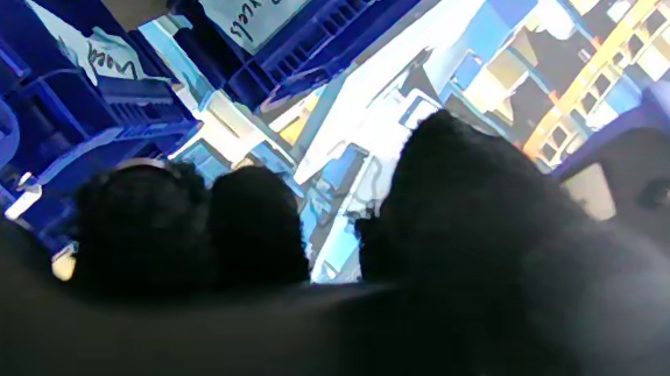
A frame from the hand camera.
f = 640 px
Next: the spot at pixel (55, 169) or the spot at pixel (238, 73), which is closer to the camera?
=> the spot at pixel (55, 169)
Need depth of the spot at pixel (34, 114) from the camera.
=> about 11.0 inches
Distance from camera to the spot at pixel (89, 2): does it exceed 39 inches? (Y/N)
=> N
